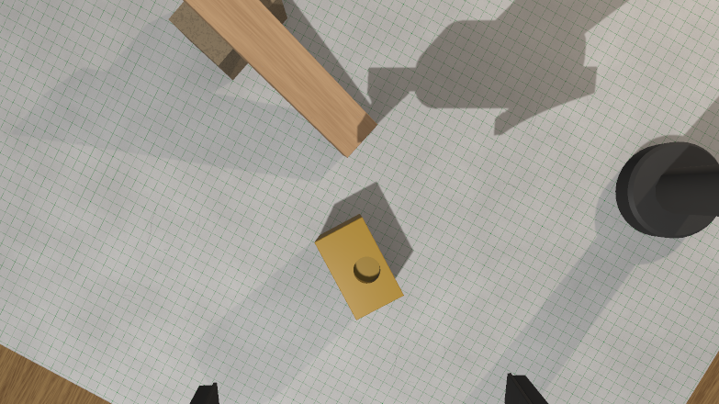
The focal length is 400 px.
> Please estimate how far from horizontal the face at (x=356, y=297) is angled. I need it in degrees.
0
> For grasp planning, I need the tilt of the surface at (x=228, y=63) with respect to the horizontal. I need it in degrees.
90
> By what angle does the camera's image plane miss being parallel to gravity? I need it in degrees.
88
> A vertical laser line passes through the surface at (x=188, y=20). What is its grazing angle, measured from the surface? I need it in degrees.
90
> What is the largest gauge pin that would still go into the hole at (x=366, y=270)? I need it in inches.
1
